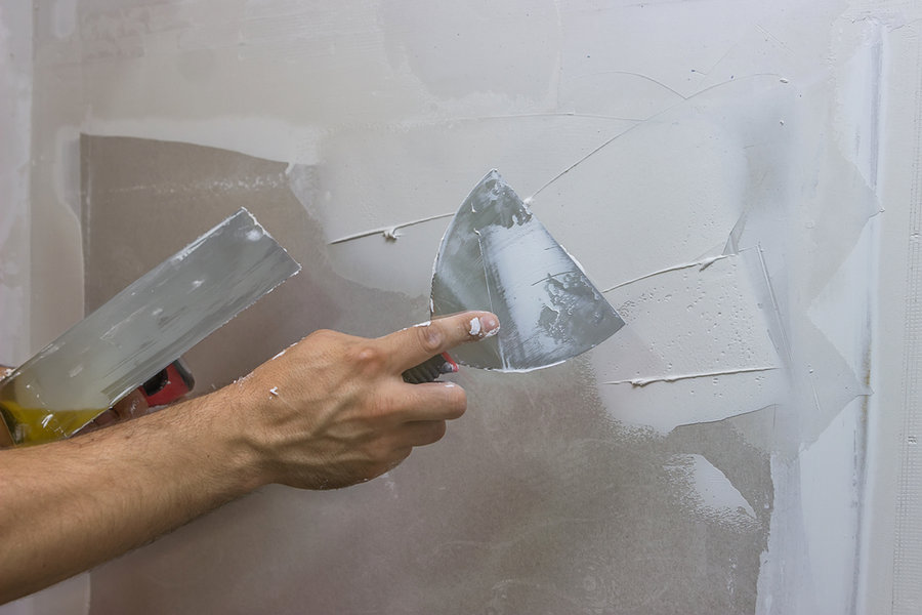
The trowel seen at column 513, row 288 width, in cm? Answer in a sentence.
It's about 12.7 centimetres across.
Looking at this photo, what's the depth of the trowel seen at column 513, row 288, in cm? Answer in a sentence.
It's 47.1 centimetres away.
